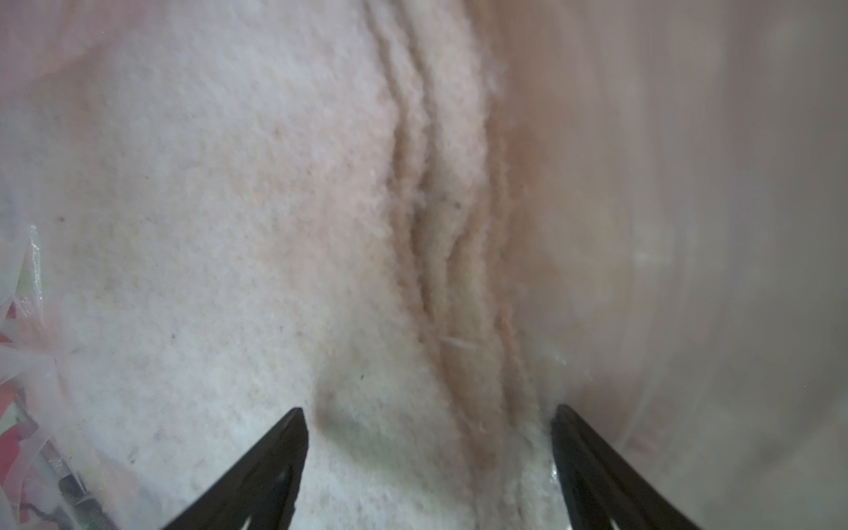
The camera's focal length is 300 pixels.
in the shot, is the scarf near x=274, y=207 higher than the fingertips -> Yes.
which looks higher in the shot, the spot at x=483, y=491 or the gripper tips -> The gripper tips.
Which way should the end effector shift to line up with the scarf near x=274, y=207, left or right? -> Left.
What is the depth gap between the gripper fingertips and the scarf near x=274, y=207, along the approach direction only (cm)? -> 3.0 centimetres.
